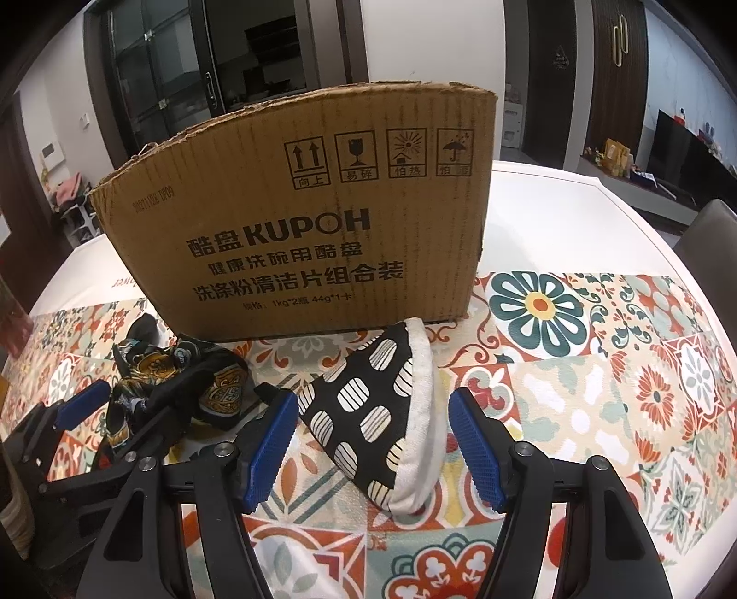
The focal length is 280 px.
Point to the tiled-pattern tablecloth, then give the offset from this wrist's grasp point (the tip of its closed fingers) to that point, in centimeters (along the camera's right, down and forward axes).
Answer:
(599, 369), offset (16.6, 0.2, 2.9)

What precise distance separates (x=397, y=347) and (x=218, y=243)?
0.108 metres

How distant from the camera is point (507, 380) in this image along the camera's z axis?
165 millimetres

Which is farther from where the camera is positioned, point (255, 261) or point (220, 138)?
point (255, 261)

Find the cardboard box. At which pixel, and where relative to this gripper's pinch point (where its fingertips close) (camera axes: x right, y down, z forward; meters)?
[313,240], offset (-0.031, -0.075, 0.008)

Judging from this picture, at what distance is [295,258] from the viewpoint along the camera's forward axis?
0.478 ft

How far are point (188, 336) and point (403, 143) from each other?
7.18 inches

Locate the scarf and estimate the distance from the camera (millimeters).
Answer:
[184,383], 130 millimeters

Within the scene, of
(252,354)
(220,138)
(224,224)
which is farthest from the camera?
(252,354)

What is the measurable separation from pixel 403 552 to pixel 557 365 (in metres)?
0.154

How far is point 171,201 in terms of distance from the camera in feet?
0.357

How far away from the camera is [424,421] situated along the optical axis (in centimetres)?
10.3

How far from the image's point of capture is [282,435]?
95mm

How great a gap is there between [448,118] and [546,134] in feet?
10.314

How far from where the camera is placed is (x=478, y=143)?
0.331 feet

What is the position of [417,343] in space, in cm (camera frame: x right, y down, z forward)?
(2.0, 1.1, 12.6)

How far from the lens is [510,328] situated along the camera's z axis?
19.1 centimetres

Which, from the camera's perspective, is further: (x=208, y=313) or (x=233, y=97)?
(x=233, y=97)

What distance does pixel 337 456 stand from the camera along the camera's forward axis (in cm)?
12.0

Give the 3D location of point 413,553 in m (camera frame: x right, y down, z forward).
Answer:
(0.021, 0.119, 0.106)

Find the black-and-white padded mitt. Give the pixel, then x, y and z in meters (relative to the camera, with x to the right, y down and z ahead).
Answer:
[383,415], at (0.004, 0.040, 0.113)
